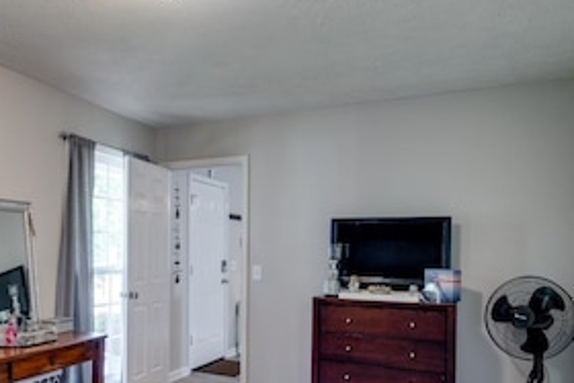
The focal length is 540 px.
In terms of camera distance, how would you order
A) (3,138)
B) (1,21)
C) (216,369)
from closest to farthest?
(1,21) → (3,138) → (216,369)

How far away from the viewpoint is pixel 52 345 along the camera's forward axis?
285 centimetres

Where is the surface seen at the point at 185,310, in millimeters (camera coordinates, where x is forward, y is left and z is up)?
(5252, 1036, -1207)

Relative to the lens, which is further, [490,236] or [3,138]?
[490,236]

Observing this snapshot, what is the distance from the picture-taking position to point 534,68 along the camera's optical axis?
3.84 metres

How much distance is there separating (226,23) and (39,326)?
200 centimetres

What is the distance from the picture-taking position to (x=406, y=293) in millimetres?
3855

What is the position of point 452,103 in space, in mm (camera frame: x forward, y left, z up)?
(4255, -1075, 560)

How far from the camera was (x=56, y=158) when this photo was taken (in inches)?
144

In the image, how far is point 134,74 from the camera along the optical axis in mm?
3509

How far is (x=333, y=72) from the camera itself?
146 inches

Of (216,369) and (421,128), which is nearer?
(421,128)

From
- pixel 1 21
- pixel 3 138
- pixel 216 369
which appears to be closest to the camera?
pixel 1 21

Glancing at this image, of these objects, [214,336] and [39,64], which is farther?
[214,336]

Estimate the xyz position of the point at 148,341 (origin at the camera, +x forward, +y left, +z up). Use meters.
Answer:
(4.35, 1.19, -1.28)

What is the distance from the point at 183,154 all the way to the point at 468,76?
229 centimetres

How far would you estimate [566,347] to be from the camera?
3533 mm

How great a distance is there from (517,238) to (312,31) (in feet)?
6.62

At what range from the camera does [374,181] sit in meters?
4.33

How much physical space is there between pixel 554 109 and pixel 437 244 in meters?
1.10

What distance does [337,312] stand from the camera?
3.72 meters

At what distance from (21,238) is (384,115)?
2.76 m

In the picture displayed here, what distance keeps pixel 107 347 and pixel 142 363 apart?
0.33 metres
